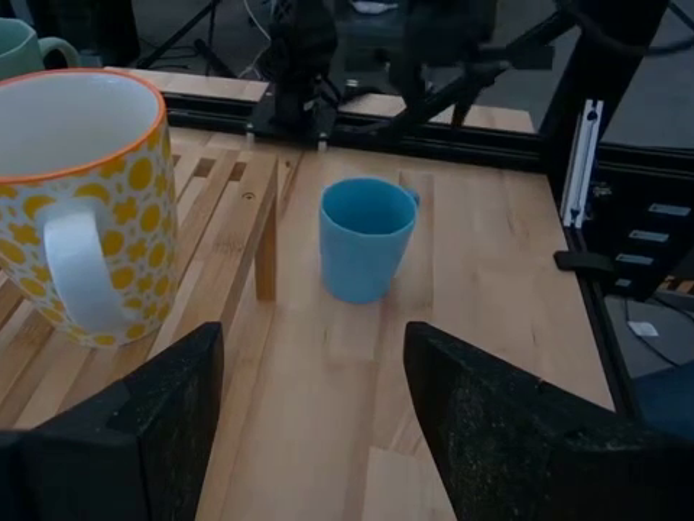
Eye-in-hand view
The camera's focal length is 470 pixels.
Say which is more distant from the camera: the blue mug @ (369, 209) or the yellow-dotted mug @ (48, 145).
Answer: The blue mug
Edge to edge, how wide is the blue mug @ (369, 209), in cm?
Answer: 7.8 centimeters
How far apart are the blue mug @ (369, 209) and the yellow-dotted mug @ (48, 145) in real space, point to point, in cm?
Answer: 32.9 centimeters
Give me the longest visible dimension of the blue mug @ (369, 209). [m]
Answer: 0.122 meters
